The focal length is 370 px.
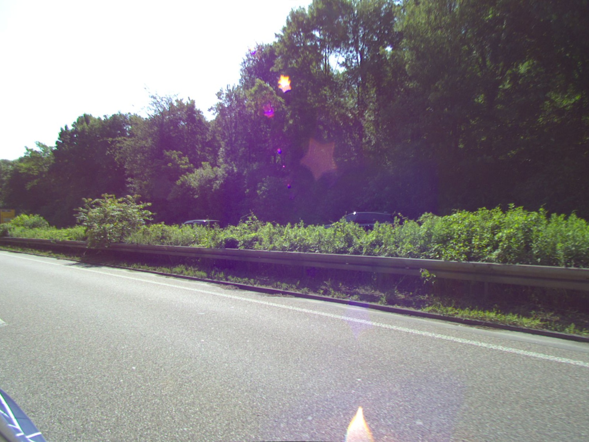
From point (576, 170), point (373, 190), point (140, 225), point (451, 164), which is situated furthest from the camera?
point (373, 190)

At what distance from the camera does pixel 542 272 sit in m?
5.31

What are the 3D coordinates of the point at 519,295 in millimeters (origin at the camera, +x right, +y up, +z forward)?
(3838, -1232, 6269)

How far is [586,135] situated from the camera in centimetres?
1940

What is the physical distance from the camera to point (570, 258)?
17.9 ft

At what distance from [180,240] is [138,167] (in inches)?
1636

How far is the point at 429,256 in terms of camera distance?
6870 mm

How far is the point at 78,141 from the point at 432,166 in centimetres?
6546

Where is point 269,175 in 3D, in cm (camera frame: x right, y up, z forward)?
(-253, 440, 3697)

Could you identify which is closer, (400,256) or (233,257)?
(400,256)

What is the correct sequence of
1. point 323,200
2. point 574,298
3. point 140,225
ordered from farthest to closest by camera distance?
point 323,200
point 140,225
point 574,298

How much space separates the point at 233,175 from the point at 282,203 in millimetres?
7796

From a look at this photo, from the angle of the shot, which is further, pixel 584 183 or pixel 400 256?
pixel 584 183

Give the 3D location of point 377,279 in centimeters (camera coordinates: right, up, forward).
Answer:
(169, -116, 748)

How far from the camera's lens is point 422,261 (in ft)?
21.5

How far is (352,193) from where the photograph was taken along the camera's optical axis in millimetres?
28390

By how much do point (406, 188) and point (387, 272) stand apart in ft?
65.7

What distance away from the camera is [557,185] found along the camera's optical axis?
18.8 meters

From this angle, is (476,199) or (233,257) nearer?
(233,257)

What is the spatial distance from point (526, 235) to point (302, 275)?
486 centimetres

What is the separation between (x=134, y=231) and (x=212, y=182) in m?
22.6

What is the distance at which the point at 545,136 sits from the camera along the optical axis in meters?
19.7

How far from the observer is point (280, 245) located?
31.2 feet
